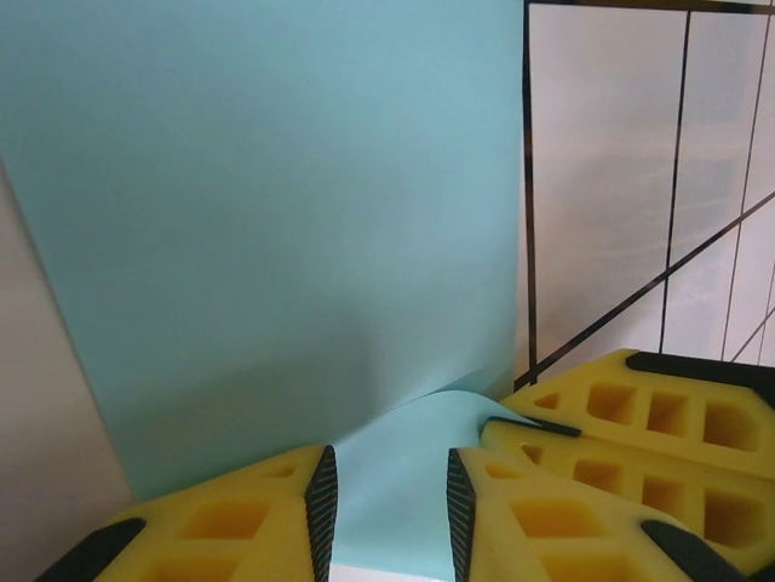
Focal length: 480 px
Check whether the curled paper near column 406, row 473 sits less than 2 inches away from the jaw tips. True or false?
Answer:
True
